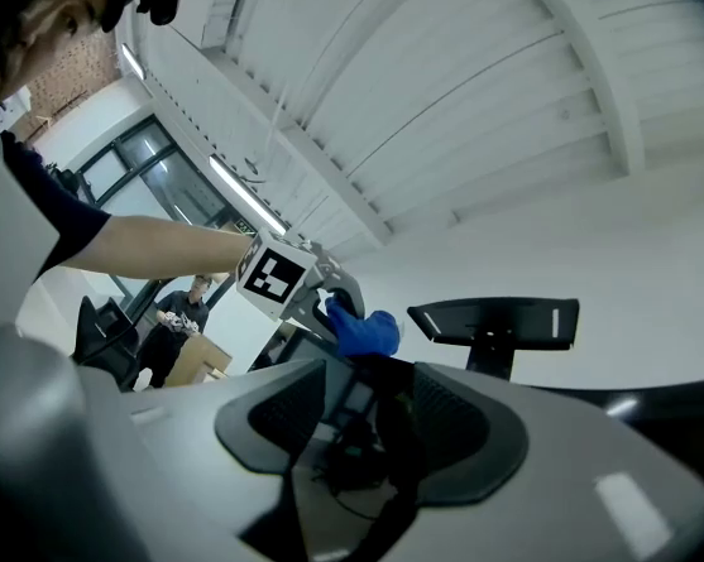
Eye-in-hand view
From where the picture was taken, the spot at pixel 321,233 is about eight feet away.
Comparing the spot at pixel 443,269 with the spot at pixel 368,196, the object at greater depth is the spot at pixel 368,196.
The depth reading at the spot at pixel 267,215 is six feet.
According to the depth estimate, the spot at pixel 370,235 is five feet from the camera.
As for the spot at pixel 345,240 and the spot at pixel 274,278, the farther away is the spot at pixel 345,240.
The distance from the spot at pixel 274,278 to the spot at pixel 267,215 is six feet.
